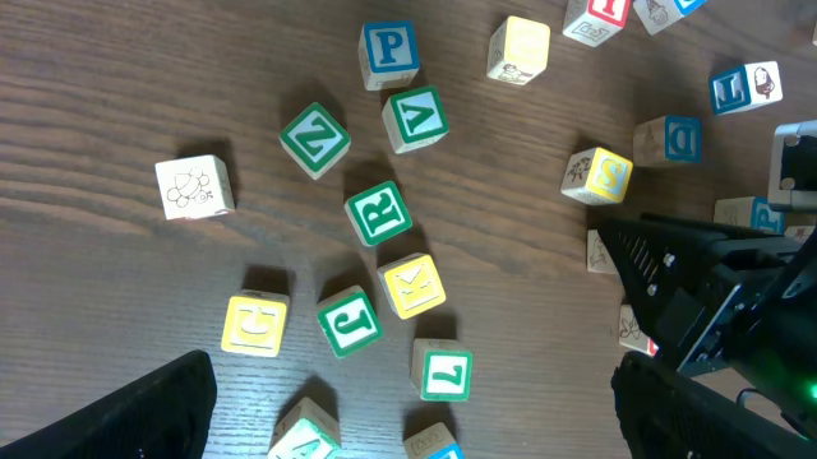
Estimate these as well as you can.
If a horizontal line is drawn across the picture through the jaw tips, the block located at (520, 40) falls above it.
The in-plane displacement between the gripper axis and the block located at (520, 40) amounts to 6.9 centimeters right and 6.5 centimeters up.
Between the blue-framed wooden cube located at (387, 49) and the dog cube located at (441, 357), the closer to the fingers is the dog cube.
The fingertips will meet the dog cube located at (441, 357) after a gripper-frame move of 1.8 centimeters right, 10.5 centimeters down and 11.7 centimeters forward.
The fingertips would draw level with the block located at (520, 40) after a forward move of 21.8 centimeters.
